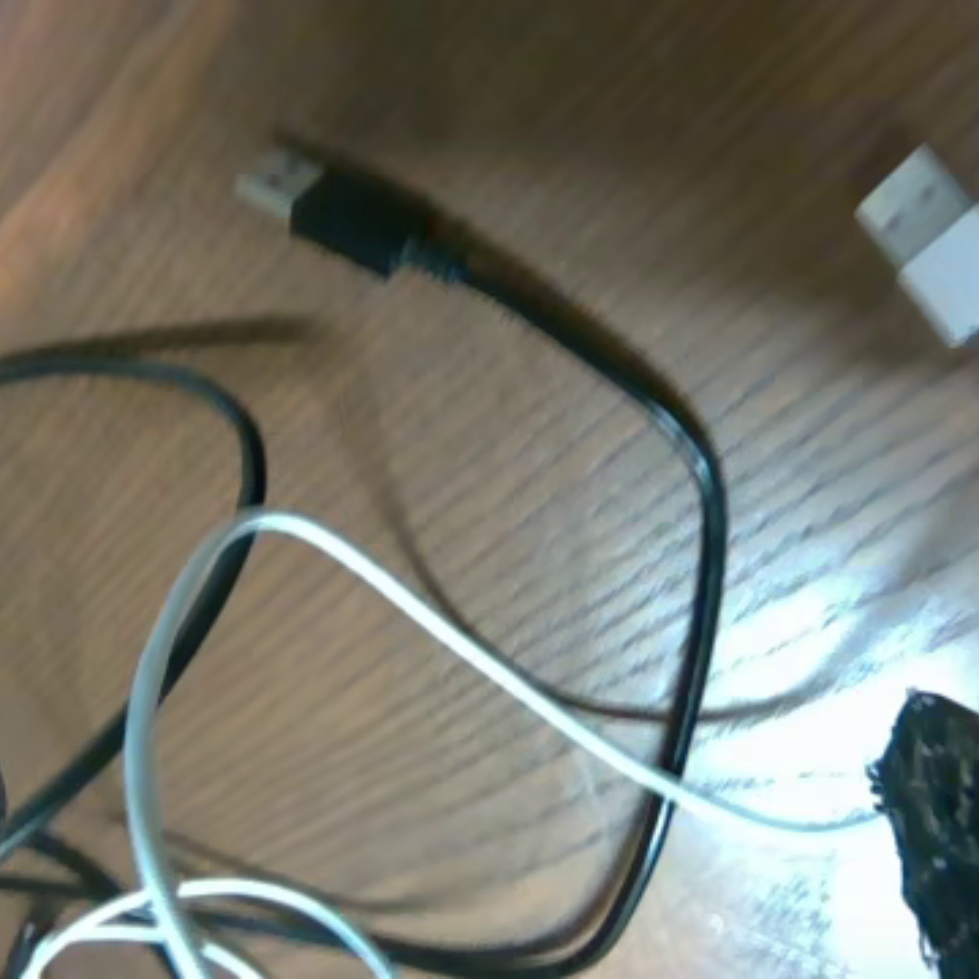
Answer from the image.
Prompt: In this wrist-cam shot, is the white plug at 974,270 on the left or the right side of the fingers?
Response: It's right for the white plug at 974,270.

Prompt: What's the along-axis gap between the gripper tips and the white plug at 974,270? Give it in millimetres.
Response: 49 mm more.

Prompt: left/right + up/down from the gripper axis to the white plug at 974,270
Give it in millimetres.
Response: Go 75 mm to the right and 48 mm up.

